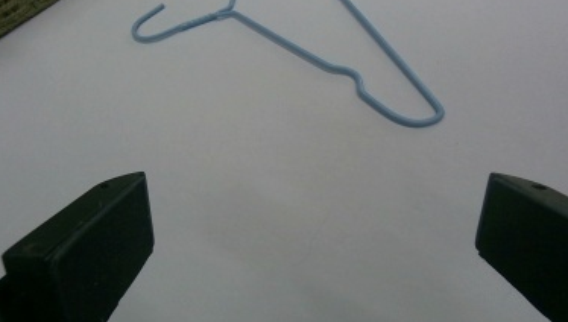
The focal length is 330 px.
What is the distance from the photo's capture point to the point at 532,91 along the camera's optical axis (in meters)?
0.223

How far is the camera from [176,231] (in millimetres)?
201

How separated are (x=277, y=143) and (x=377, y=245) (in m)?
0.094

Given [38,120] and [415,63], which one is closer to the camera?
[415,63]

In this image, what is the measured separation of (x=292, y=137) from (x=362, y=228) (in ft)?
0.260

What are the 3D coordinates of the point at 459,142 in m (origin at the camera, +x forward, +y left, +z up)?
(0.209, -0.111, 0.012)

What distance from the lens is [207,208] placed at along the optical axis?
0.206 m

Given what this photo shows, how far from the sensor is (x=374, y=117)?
0.229 meters

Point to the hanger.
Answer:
(228, 14)

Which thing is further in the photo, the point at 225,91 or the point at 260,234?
the point at 225,91

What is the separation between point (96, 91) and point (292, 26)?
0.595 feet

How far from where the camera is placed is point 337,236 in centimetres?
18.5

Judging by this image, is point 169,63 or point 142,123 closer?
point 142,123

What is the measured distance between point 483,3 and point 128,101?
0.309 metres

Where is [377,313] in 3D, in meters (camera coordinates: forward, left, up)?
(0.161, -0.046, -0.075)

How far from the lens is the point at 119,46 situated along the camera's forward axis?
32.0 cm

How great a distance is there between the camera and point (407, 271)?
0.170m

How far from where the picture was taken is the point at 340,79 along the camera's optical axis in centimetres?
25.4
